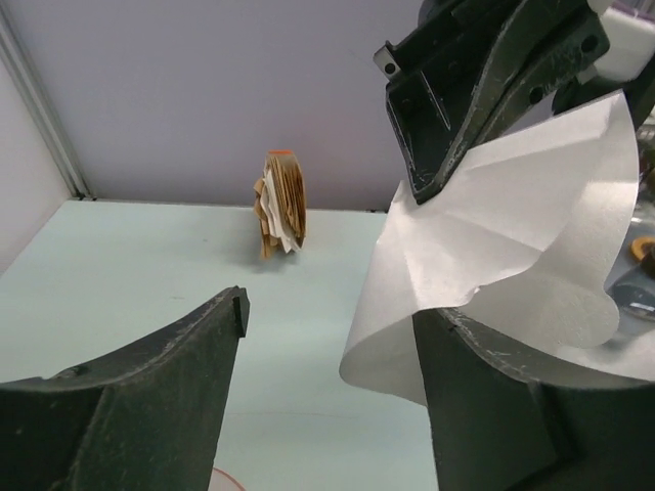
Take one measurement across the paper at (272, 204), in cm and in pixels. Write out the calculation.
Actual span ≈ 8.7 cm
Edge pixels: (255, 204), (305, 204)
Span in the image = 305 - 255 = 50 px
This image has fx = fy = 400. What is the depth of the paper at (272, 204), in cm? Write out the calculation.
Distance from the camera = focal length · actual span / span in the image = 400 · 8.7 / 50 = 69.6 cm
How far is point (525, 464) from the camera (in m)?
0.068
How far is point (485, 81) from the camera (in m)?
0.175
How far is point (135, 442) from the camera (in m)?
0.071
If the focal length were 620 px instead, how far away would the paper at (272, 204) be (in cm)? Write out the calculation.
Distance from the camera = focal length · actual span / span in the image = 620 · 8.7 / 50 = 107.9 cm
